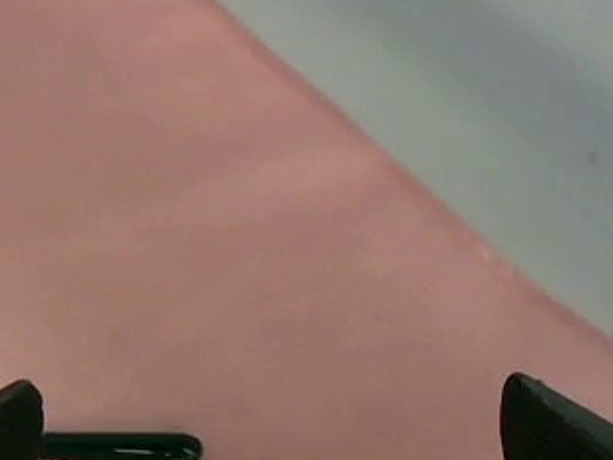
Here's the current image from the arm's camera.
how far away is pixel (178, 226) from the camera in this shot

37.4 cm

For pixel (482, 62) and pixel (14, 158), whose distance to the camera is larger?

pixel (482, 62)

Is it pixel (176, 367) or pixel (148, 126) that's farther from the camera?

pixel (148, 126)

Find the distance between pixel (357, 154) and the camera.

40.9 cm

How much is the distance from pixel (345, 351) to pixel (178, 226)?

9.9 cm

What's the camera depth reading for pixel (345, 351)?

35.7 cm

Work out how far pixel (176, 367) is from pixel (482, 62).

24.2 cm

